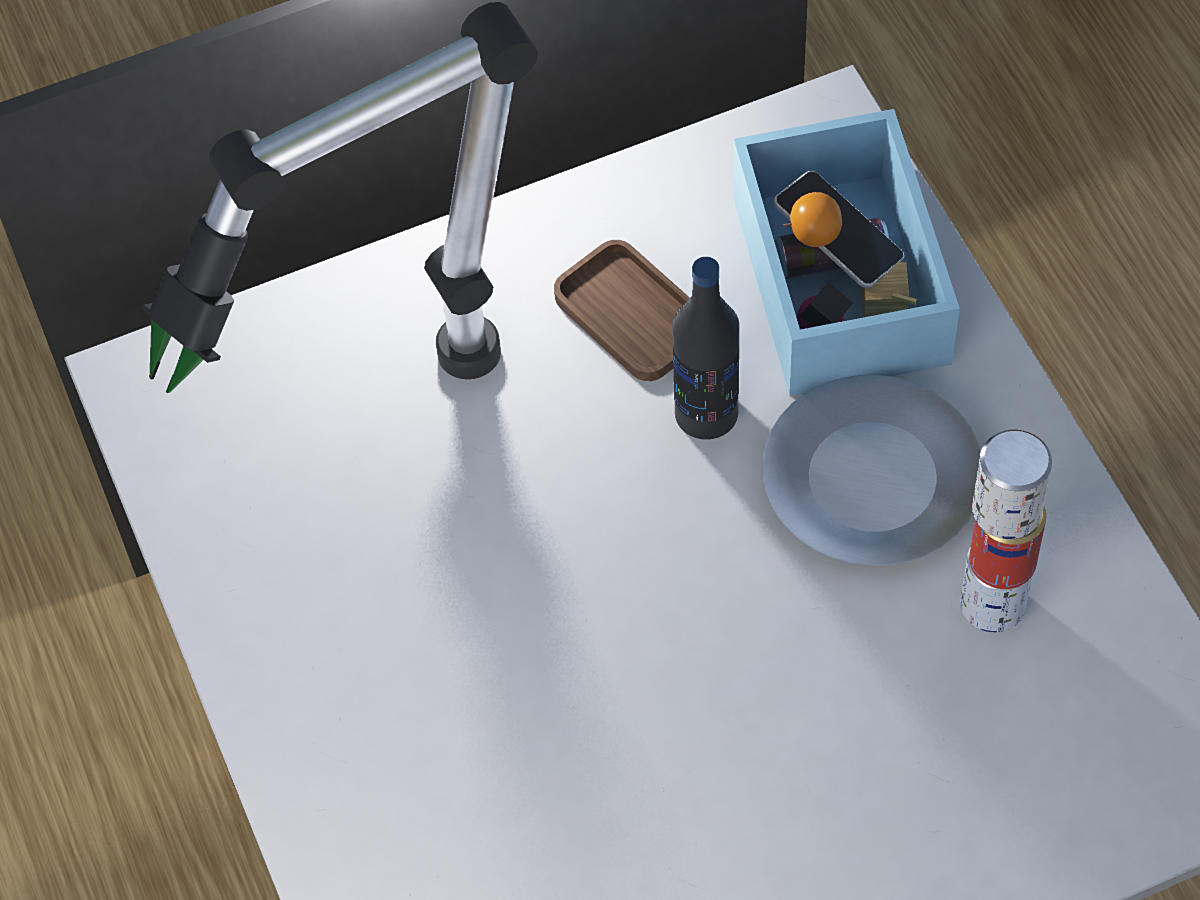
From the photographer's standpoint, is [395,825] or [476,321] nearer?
[395,825]

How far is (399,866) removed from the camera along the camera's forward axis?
9.811 feet

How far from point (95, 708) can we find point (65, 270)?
2.671 ft

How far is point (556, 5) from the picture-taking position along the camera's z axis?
135.68 inches

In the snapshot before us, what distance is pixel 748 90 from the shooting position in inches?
148.13

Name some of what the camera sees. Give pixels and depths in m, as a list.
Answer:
- phone (854, 237): 3.314 m
- plate (872, 470): 3.221 m

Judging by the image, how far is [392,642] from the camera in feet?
10.27

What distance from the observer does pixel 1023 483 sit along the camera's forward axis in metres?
2.83

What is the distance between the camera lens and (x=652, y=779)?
3.03m

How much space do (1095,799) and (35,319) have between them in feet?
6.79

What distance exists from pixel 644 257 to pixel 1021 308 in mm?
1121

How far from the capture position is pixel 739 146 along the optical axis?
332.7cm

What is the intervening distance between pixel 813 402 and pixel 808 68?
144.2 centimetres

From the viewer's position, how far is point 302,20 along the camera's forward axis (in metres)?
3.27

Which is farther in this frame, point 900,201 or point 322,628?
point 900,201

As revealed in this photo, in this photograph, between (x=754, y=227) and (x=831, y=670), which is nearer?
(x=831, y=670)

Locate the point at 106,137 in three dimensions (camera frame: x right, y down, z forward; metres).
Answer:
(-0.591, -0.374, 3.297)

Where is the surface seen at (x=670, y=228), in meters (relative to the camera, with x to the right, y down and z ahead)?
(0.087, -0.275, 3.415)
